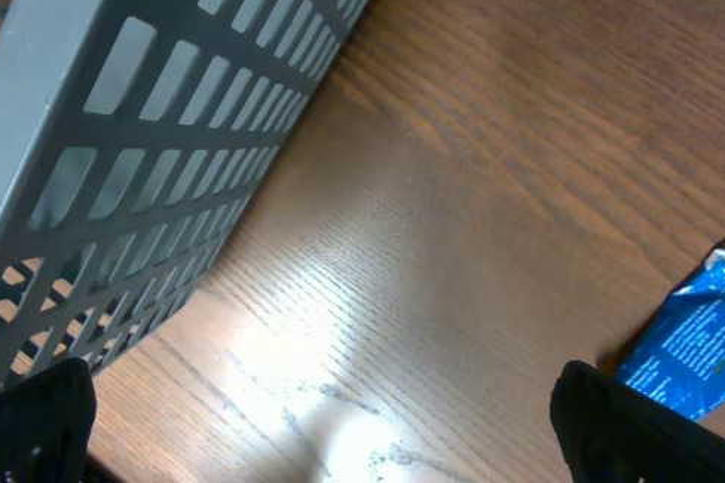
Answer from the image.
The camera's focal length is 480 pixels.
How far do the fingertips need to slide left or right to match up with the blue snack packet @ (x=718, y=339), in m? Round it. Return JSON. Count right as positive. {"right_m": 0.23}
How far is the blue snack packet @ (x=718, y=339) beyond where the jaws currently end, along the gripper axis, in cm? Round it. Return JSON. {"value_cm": 14}
